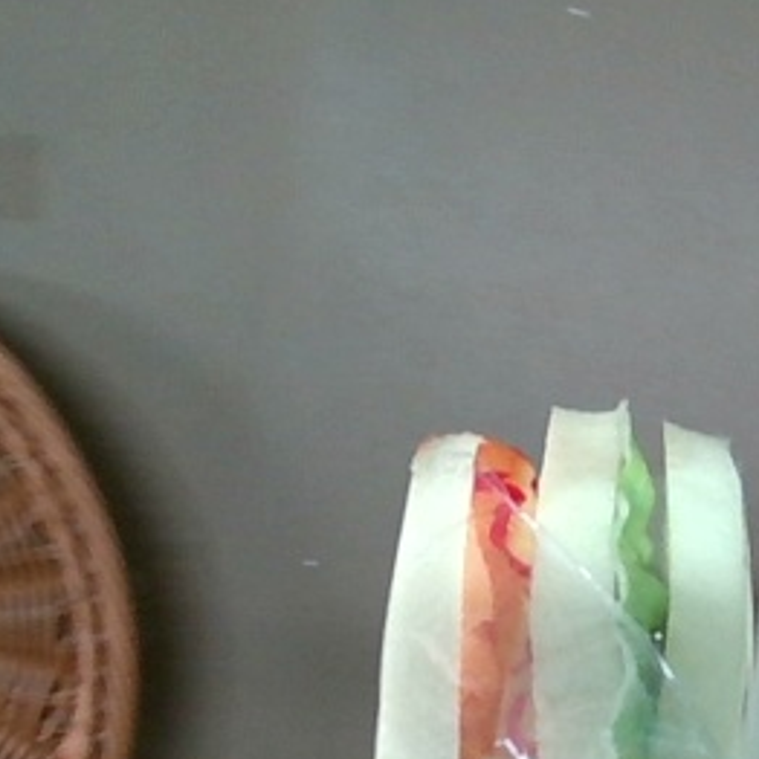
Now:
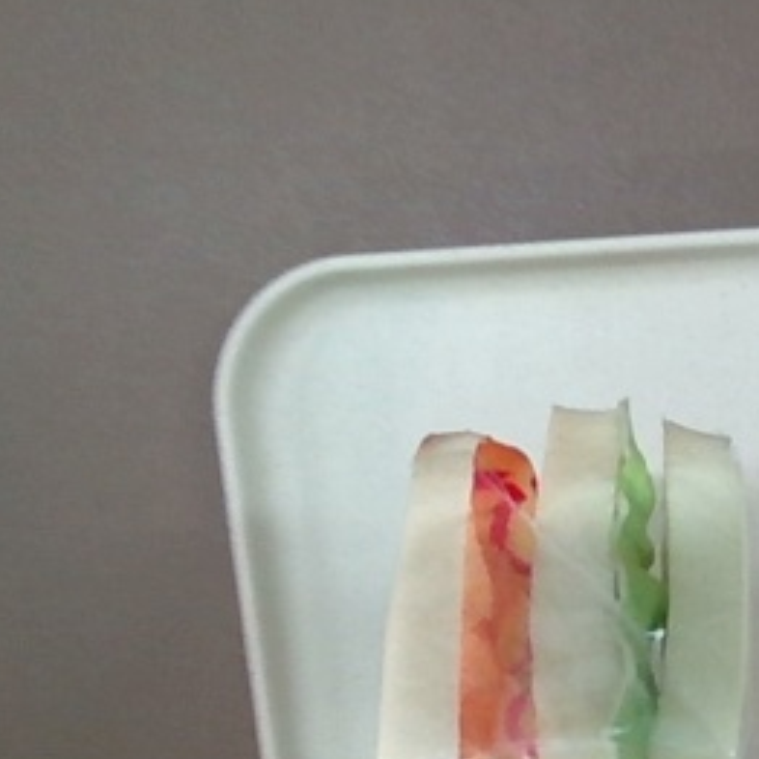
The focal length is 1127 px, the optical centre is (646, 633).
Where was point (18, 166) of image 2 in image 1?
[673, 372]
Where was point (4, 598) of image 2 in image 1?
hidden
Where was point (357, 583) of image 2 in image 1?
out of view
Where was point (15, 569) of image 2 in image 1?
hidden
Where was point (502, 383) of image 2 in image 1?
out of view
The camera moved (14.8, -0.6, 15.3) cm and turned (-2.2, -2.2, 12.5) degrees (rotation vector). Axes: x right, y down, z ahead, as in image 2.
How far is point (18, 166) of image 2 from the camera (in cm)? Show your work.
Same point in image 1: (673, 372)
Lens distortion: small
With the camera's turn undone = (673, 372) rotated by (2.2, 2.2, -12.5) degrees = (654, 322)
Shift in x = 654 - 18 = 636 px
Pixels from centre = 654 - 646 = 8 px
Depth = (focal length · move right - pixels from centre · move ahead) / shift = (1127 · 14.8 - 8 · 15.3) / 636 = (16679.6 - 122.4) / 636 = 16557.2 / 636 = 26.0 cm
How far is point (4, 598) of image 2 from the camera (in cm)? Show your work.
Same point in image 1: hidden, so can't triangulate
Depth by eye ≈ 27.8 cm
